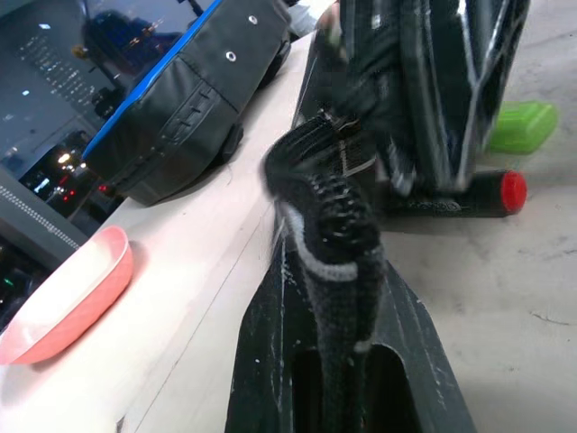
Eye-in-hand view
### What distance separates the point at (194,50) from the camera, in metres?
Around 0.399 metres

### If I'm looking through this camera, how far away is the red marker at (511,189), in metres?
Around 0.147 metres

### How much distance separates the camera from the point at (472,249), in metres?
Around 0.151 metres

